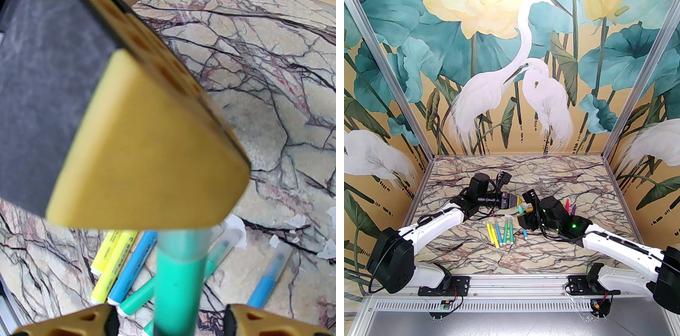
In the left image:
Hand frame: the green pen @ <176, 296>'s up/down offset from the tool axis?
Up by 0.01m.
